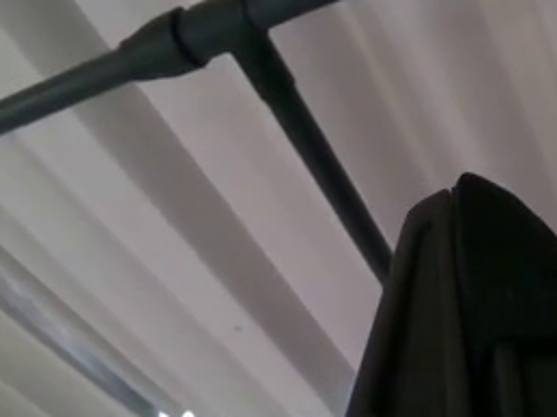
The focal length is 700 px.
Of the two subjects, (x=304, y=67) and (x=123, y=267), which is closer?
(x=304, y=67)

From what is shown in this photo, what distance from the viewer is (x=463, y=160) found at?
1.07 meters

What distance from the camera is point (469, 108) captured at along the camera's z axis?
1.01 metres

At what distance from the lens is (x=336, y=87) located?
1032mm

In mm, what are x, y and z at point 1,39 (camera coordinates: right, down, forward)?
(-385, -239, 1076)

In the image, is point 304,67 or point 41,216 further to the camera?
point 41,216

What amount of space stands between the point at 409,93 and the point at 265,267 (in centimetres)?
48.1

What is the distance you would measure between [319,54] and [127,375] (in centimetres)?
104.2

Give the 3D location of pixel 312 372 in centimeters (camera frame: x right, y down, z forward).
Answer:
(8.0, 35.6, 150.3)

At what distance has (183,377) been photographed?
1620mm

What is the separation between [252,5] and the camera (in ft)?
1.25

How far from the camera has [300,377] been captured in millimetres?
1510

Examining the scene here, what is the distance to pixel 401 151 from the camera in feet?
3.59

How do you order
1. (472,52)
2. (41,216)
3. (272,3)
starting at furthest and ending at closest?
(41,216)
(472,52)
(272,3)

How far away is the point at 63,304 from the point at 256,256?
49.7 cm

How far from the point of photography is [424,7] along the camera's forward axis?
926mm

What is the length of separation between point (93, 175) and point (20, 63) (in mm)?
227

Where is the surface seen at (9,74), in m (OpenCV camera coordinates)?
(-0.389, -0.198, 1.120)

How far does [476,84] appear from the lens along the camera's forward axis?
98.8cm

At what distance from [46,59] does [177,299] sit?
1.785 feet

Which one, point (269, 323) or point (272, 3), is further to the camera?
point (269, 323)

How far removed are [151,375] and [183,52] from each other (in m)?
1.36

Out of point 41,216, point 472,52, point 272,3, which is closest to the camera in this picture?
point 272,3
